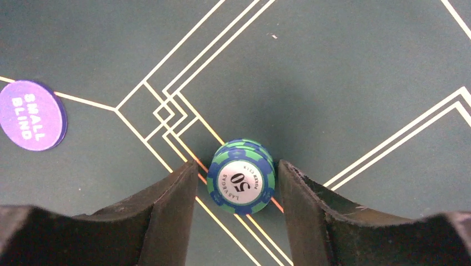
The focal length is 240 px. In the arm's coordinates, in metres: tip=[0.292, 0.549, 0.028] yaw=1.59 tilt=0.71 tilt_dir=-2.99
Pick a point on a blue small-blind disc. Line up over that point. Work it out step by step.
Blue small-blind disc: pixel (32, 116)
Spot straight below the gripper: (236, 178)
Error right in the image ≈ -0.139 m
Error up in the image ≈ 0.039 m
Image right, in the arm's axes = (cos(yaw), sin(yaw)) = (cos(1.59), sin(1.59)) = (-0.019, 1.000)
Image up, in the arm's axes = (-sin(yaw), cos(yaw)) = (-1.000, -0.019)
Move = error right × image right + error up × image up = -0.139 × (-0.019, 1.000) + 0.039 × (-1.000, -0.019) = (-0.036, -0.140) m
New position = tip + move = (0.292, 0.549) + (-0.036, -0.140) = (0.256, 0.409) m
Length of the move = √((-0.036)² + (-0.140)²) = 0.145 m
Lined up already (within 0.02 m)? 0.145 ≥ 0.02, so no
